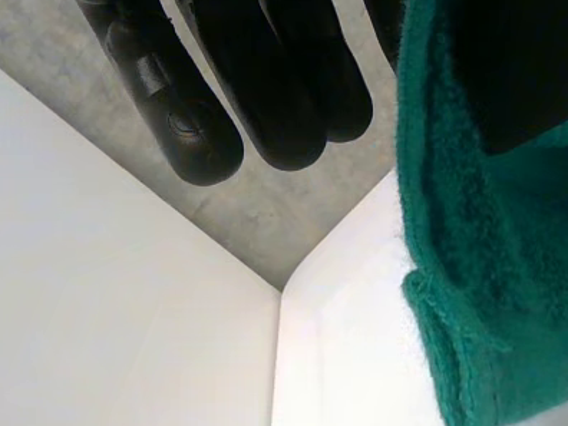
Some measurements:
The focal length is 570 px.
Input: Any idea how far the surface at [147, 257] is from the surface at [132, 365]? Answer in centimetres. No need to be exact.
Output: Roughly 14 centimetres
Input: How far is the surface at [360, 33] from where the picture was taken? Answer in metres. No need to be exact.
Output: Roughly 0.62 metres
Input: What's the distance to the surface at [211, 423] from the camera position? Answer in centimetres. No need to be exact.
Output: Roughly 45 centimetres
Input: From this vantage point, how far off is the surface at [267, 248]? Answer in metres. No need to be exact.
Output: Roughly 0.71 metres
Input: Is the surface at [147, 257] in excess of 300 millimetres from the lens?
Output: Yes
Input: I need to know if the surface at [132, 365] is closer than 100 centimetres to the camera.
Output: Yes
